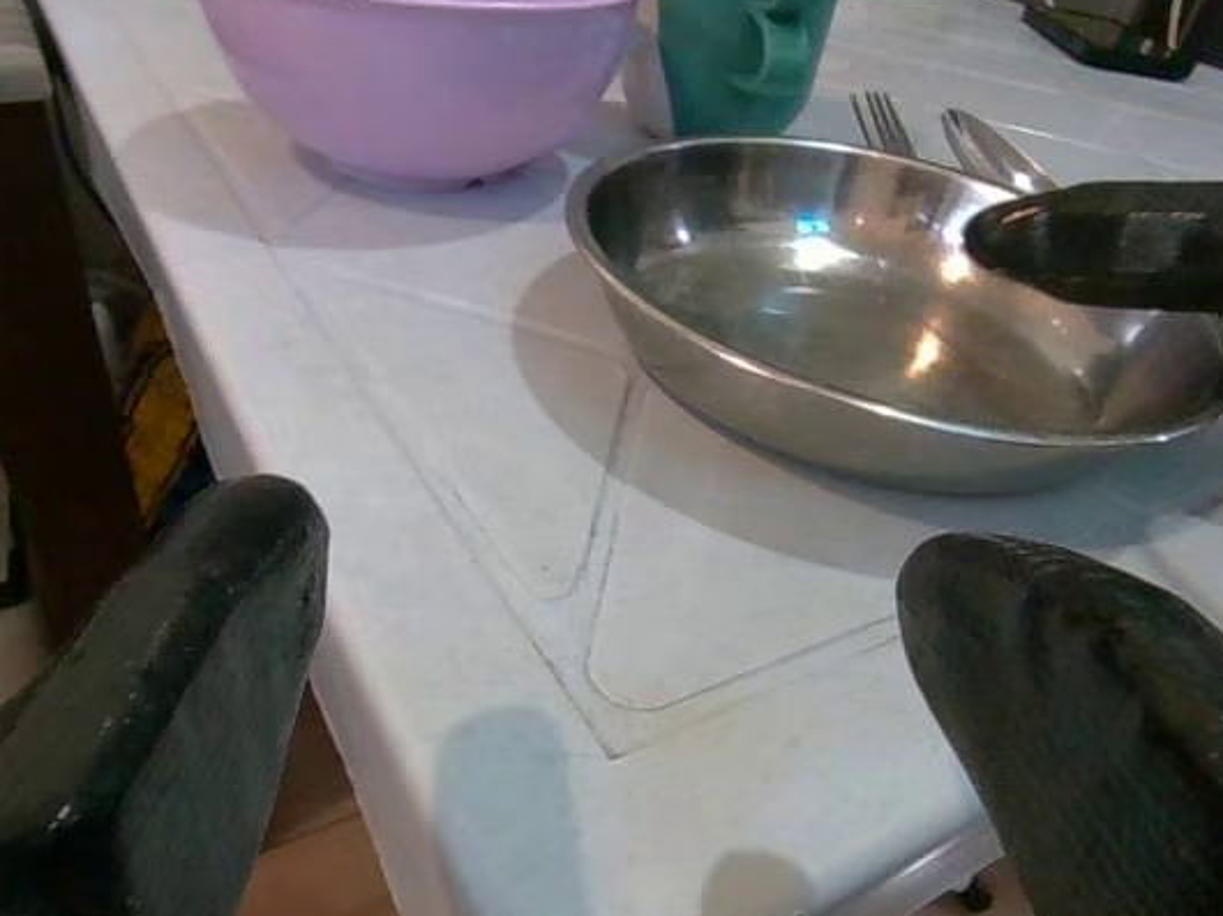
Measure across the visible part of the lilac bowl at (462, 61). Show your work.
Physical span ≈ 11.5 cm
Edges: (229, 61), (619, 61)
Apparent span = 619 - 229 = 390 px
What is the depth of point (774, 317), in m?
0.258
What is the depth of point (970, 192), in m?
0.278
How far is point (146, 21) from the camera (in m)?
0.434
